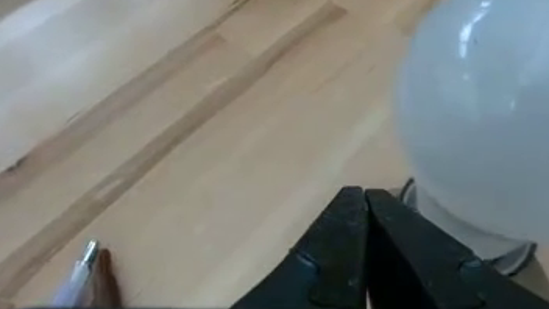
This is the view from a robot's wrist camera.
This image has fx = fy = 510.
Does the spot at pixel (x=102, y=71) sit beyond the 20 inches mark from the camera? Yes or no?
no
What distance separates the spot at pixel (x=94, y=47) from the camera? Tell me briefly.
12.2 inches.
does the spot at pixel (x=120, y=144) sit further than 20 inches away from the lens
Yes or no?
no
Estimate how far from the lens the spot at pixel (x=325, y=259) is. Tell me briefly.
About 2.8 inches from the camera.
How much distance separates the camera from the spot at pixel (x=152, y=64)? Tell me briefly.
It's about 11.8 inches away.
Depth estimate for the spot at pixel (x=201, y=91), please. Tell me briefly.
I'd estimate 11.2 inches.
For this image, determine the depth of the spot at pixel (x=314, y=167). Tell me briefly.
Roughly 9.9 inches.
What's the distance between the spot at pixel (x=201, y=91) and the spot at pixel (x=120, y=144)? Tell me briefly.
Best guess: 2.1 inches.
